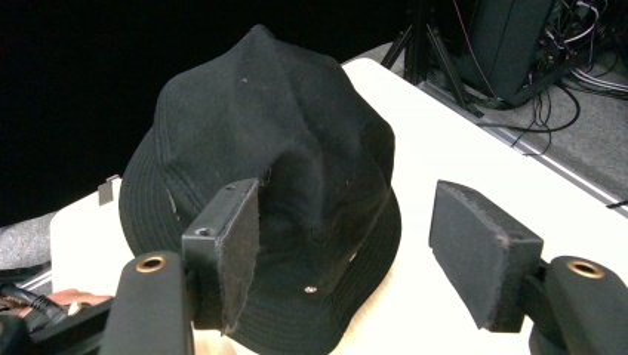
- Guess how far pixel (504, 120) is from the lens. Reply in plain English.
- The camera is separated from pixel (504, 120) by 137.2 centimetres.
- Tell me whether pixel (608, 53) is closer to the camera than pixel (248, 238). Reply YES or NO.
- NO.
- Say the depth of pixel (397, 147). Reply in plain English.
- In this image, the depth of pixel (397, 147) is roughly 45.8 centimetres.
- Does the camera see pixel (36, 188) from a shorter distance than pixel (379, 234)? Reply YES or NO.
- NO.
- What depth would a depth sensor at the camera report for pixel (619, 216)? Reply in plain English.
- Measured from the camera, pixel (619, 216) is 34.1 centimetres away.
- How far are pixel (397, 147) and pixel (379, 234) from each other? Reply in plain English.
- Going straight from pixel (397, 147) to pixel (379, 234) covers 19.3 centimetres.
